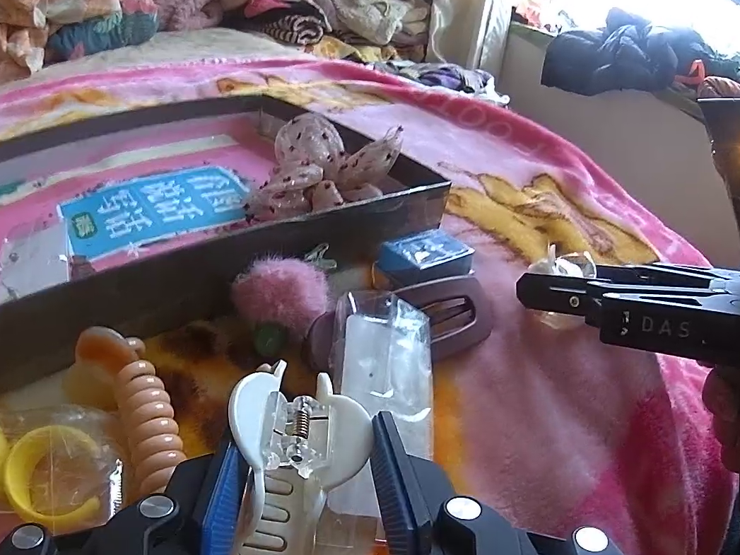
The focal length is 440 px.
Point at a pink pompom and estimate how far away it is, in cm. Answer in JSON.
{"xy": [280, 295], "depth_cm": 16.2}
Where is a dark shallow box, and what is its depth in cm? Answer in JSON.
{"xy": [139, 310], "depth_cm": 16.0}
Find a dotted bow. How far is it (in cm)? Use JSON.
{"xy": [323, 168], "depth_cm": 26.1}
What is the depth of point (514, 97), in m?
1.529
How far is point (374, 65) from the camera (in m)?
1.457
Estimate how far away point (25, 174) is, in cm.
27.7
